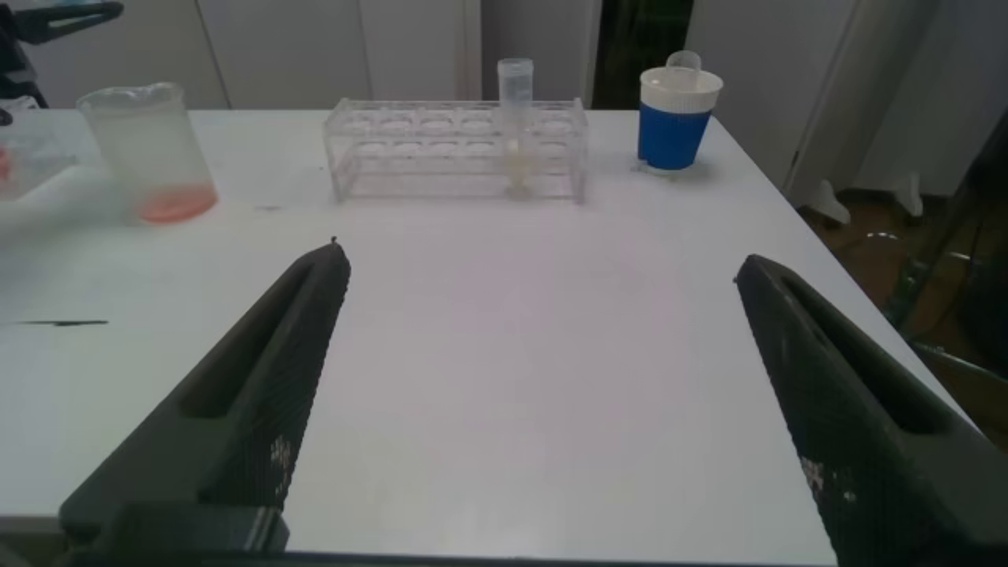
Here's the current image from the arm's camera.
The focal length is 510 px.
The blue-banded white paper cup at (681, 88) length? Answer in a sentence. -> I'd say 11.4 cm.
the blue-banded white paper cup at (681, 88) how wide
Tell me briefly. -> Best guess: 6.7 cm.
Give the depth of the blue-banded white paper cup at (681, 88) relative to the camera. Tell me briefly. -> Maybe 48.7 cm.
